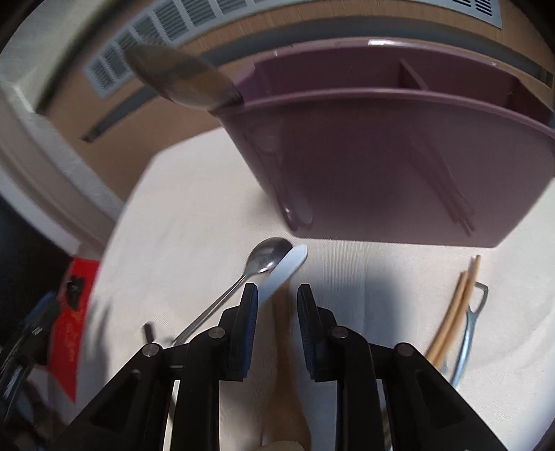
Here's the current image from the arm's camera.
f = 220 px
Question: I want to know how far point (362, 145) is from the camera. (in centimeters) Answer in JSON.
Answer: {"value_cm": 7.4}

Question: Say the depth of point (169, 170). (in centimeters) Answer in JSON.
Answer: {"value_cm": 27.4}

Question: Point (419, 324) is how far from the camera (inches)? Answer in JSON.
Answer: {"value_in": 3.9}

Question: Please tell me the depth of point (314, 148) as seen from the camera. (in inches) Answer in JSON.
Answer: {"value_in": 3.2}

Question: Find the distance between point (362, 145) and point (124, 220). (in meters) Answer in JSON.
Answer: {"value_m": 0.301}

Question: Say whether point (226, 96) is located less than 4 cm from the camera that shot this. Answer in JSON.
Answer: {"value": false}

